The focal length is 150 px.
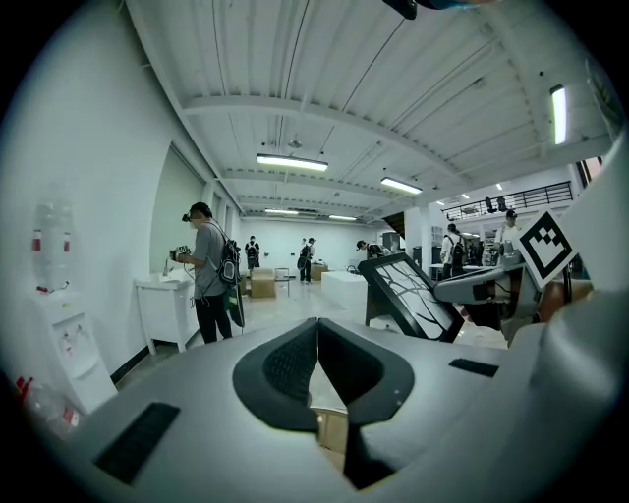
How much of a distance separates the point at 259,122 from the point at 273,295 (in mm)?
3544

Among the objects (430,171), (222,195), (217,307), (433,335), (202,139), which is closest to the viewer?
(433,335)

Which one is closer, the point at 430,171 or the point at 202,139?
the point at 202,139

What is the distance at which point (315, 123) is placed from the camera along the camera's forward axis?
5.759 feet

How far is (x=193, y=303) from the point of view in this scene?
4.540ft

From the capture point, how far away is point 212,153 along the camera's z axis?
2156 millimetres

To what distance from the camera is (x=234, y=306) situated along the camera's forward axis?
1243 mm

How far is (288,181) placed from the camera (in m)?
3.23

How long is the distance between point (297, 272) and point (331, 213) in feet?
7.44

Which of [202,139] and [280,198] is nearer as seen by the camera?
[202,139]

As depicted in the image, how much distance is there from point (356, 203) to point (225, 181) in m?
3.87

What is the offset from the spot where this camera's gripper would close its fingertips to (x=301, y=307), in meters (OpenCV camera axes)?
(-0.321, 1.198, 2.865)

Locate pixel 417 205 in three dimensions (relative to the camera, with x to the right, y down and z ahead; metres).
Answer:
(3.151, -1.299, 4.038)

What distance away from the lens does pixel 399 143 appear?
176.4 centimetres

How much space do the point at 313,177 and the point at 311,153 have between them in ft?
2.93

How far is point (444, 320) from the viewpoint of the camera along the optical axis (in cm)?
15.8

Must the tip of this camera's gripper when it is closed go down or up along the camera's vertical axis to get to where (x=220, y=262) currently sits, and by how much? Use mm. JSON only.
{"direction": "down", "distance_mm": 88}

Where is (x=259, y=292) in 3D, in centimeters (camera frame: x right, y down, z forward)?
(-137.8, 110.5, 343.4)

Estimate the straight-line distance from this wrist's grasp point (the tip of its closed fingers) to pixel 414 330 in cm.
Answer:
12.4

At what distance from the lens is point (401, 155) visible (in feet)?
7.52

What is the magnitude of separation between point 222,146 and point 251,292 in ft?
10.56

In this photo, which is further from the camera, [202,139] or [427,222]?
[427,222]

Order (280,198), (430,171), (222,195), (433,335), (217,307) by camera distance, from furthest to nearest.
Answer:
(280,198) > (222,195) > (430,171) > (217,307) > (433,335)

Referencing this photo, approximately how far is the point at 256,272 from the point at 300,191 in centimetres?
255.9

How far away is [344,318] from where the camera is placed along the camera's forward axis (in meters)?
2.39

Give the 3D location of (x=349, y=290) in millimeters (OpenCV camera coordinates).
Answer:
(646, 839, 2794)

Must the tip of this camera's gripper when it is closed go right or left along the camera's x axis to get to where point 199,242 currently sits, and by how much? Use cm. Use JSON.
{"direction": "left", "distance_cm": 101.4}
